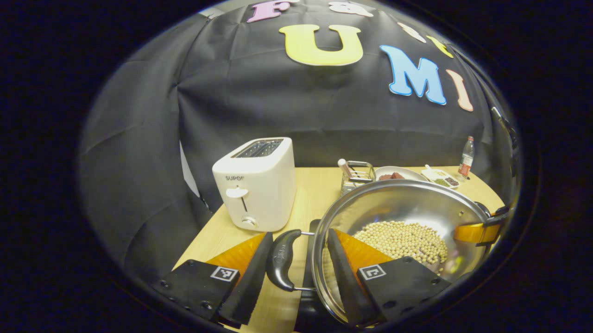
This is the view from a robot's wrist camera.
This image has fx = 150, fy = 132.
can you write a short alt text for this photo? a fisheye view of a gripper over a wooden table with a white toaster and a metal pot in front of a black curtain.
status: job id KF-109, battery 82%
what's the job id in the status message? it's KF-109
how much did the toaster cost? can't tell that from the photo
Please report the distance between the lens and the white toaster at pixel (255, 185). In mm, please. No need to be exact. Digits only. 258
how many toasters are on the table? just one
Range to the wooden table at pixel (314, 194) (mm)? No need to be exact. Digits only. 460
